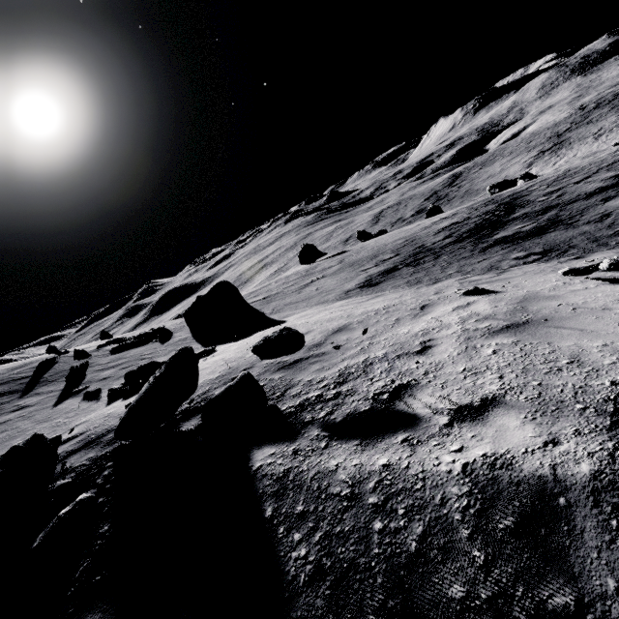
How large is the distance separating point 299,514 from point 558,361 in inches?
134

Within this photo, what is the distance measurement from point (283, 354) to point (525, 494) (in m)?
3.85

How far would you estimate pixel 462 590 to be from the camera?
199 centimetres

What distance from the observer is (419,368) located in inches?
182

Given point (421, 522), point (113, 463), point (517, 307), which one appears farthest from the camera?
point (517, 307)

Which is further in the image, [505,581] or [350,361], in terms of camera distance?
[350,361]

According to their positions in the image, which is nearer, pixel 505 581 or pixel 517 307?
pixel 505 581

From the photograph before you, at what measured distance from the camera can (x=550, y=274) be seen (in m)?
7.82

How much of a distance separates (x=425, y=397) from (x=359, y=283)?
1168cm

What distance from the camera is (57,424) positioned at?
8492 millimetres

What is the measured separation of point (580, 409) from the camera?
110 inches

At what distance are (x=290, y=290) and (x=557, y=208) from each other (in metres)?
14.6

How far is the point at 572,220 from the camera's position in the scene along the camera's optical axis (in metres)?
13.1

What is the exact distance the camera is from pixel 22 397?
11797mm

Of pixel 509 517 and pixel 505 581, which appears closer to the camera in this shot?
pixel 505 581

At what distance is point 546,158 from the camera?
50906 mm

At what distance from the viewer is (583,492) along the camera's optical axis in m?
2.08

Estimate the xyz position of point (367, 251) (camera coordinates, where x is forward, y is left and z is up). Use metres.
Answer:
(22.39, -4.16, 4.16)

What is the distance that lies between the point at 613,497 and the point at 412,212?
68.0 meters

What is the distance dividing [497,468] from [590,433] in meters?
0.80

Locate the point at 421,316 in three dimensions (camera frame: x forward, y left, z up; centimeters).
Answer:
(720, -260, -17)

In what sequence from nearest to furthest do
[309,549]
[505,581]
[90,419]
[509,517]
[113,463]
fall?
1. [505,581]
2. [509,517]
3. [309,549]
4. [113,463]
5. [90,419]

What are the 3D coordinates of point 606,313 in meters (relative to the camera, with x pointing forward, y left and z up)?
(4.68, -4.49, -0.07)
